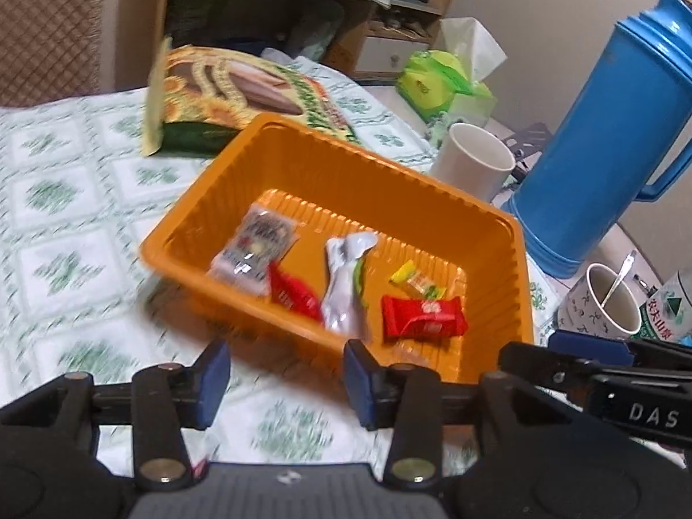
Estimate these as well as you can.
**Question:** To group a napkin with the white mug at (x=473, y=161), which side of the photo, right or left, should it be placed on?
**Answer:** right

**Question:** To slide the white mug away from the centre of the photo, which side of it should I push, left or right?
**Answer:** left

